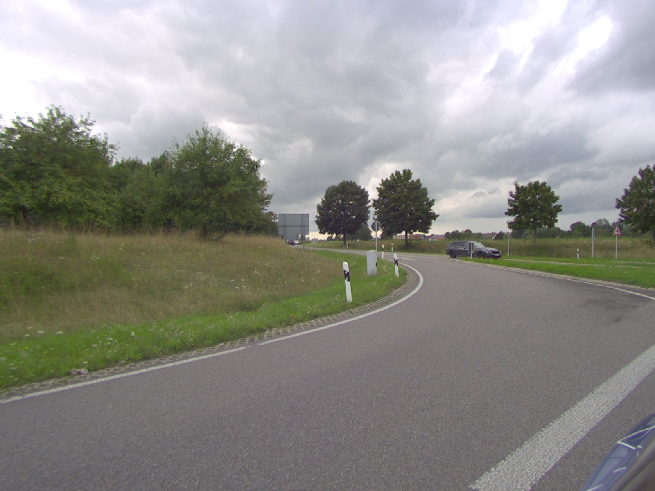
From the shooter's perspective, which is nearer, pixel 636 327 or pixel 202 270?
pixel 636 327

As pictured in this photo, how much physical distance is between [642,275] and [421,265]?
9.74 m

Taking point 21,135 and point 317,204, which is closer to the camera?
point 21,135

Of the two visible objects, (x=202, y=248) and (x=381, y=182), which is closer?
(x=202, y=248)

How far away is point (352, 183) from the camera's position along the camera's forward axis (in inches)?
2898

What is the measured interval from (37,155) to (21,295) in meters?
12.5

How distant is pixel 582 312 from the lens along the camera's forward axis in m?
9.09

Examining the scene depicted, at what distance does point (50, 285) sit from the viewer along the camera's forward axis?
9609 mm

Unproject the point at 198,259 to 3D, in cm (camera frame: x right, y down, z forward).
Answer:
(-493, 51, 1524)

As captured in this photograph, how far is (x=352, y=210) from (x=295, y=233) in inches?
1138

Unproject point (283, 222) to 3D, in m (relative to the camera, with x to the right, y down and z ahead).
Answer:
(-4.70, -2.35, 42.76)

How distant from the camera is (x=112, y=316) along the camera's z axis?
8.44 metres

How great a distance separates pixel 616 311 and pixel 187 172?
64.0ft

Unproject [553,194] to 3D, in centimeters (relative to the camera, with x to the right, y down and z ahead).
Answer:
(2581, -569, 4807)

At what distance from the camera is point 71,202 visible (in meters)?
16.6

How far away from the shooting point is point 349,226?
6943 centimetres

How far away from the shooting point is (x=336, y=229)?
71.6 m

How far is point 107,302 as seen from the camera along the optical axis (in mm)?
9823

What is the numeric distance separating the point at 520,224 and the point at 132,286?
48.7 m

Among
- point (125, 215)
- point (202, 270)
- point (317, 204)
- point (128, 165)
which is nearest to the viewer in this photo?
point (202, 270)

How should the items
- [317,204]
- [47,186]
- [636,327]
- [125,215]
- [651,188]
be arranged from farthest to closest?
[317,204] → [651,188] → [125,215] → [47,186] → [636,327]

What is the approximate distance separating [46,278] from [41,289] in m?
0.60

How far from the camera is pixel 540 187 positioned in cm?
4941
